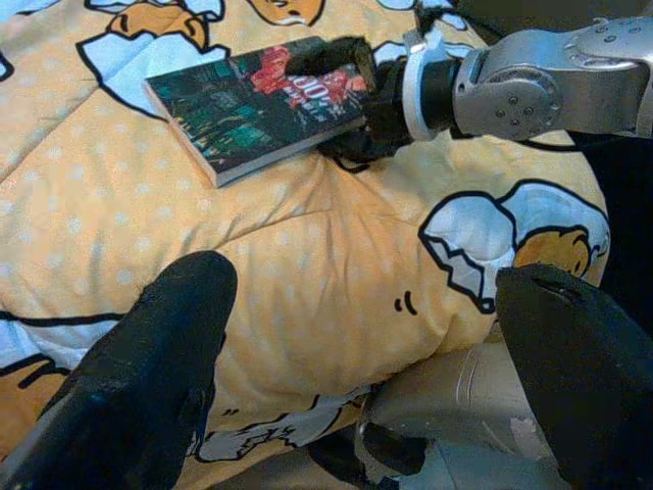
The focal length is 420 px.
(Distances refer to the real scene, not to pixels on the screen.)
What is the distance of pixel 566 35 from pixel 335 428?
538mm

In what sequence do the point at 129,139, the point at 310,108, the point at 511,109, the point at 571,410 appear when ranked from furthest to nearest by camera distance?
the point at 310,108, the point at 129,139, the point at 511,109, the point at 571,410

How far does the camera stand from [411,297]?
1.219ft

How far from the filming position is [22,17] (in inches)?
14.71

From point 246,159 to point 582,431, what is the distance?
11.88 inches

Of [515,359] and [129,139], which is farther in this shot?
[129,139]

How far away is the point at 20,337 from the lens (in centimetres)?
27.6

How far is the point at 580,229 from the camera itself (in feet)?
1.42

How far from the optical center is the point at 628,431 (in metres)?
0.06

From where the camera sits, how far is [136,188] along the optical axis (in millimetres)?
309

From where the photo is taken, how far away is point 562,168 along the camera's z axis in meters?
0.44

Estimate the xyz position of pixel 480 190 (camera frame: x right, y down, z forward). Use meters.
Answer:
(0.141, -0.055, 0.395)

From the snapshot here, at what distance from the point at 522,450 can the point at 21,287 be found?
1.362 feet

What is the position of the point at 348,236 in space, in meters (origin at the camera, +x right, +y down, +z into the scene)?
(0.014, -0.010, 0.344)

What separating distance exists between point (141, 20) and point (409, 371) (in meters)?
0.46

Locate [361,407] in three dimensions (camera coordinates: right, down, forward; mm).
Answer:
(42, 215, 564)

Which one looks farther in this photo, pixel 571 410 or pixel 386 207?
pixel 386 207

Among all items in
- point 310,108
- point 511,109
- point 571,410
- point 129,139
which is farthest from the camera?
point 310,108

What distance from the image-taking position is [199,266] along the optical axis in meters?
0.09

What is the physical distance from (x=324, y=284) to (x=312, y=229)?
4.6 cm

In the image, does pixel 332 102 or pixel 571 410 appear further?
pixel 332 102

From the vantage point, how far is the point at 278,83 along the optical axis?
399 millimetres

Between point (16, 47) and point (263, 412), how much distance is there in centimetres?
39.4
